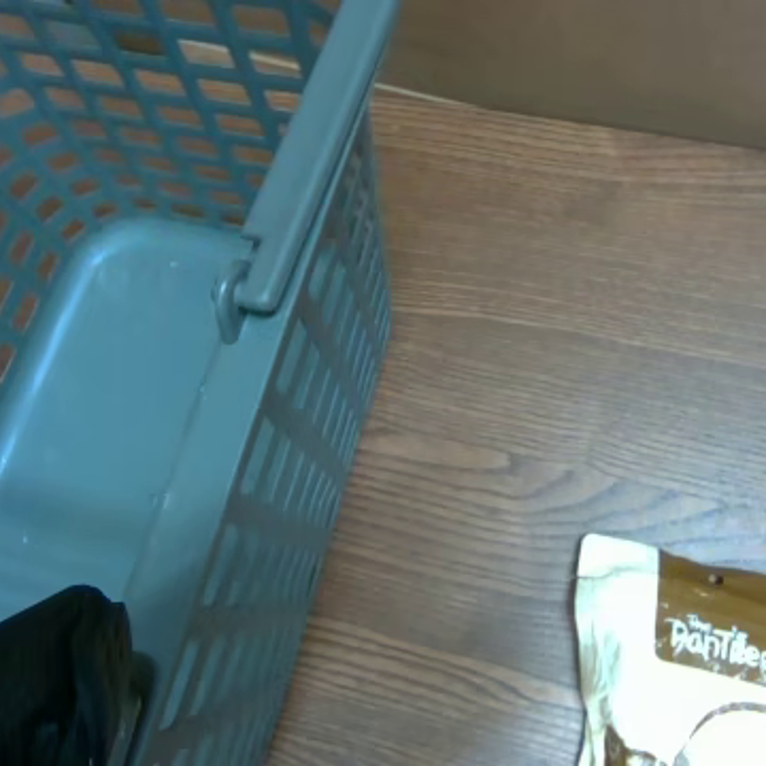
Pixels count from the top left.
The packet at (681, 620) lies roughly 12.4in from the fingertips.
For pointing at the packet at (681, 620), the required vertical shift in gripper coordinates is down.
